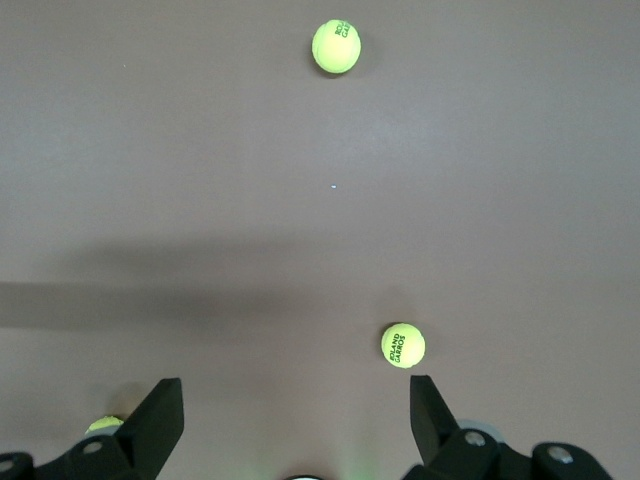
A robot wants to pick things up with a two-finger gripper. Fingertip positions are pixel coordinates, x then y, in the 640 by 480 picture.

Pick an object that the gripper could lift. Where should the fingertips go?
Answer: [[305, 45], [366, 53]]

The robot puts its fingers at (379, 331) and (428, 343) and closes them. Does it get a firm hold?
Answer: Yes

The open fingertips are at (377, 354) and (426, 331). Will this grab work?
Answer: Yes

